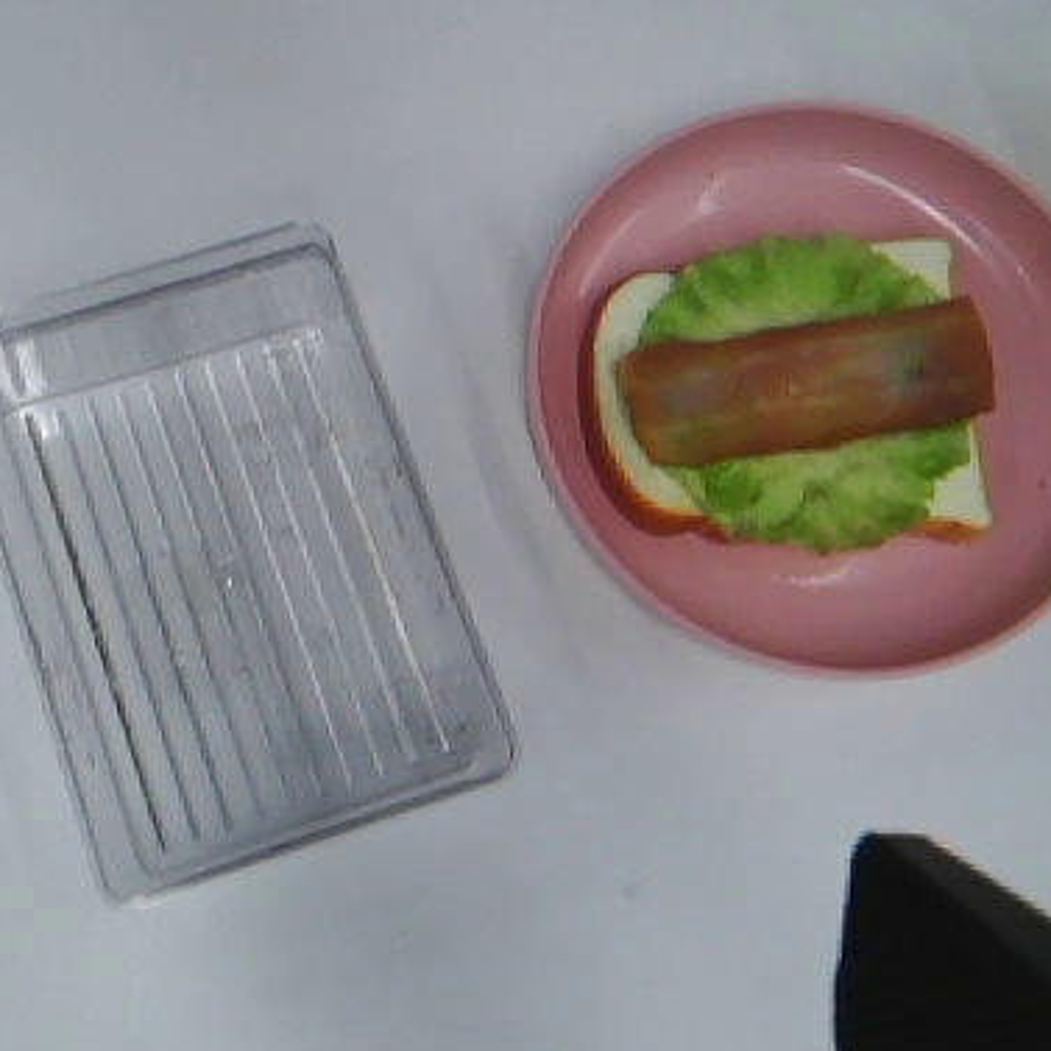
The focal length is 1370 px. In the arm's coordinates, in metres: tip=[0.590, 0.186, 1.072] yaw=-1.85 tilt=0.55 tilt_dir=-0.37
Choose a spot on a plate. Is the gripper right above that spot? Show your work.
Plate: pixel (913, 600)
Going straight down, the gripper lands at: (304, 862)
Gap right in the picture ≈ 0.207 m
Gap up in the picture ≈ 0.093 m
Picture right, in the arm's axes = (cos(yaw), sin(yaw)) = (cos(-1.85), sin(-1.85)) = (-0.276, -0.961)
Picture up, in the arm's axes = (-sin(yaw), cos(yaw)) = (0.961, -0.276)
Move = gap right × picture right + gap up × picture up = 0.207 × (-0.276, -0.961) + 0.093 × (0.961, -0.276) = (0.032, -0.225) m
New position = tip + move = (0.590, 0.186) + (0.032, -0.225) = (0.622, -0.039) m
Distance to move = √(0.032² + (-0.225)²) = 0.227 m
Lined up (within 0.02 m)? 0.227 ≥ 0.02, so no
